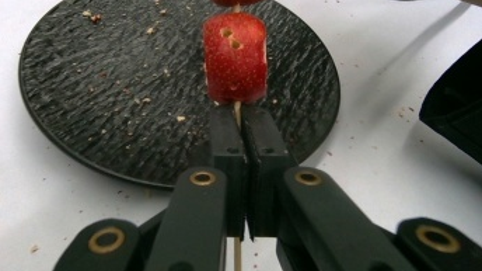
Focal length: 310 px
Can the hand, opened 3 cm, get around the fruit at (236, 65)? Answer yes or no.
Yes.
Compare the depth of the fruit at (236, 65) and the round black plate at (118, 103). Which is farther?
The round black plate is the farther one.
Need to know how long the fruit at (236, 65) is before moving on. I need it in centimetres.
Approximately 2.6 cm.
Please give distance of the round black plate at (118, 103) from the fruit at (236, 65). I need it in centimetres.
Best guess: 11.3 cm.
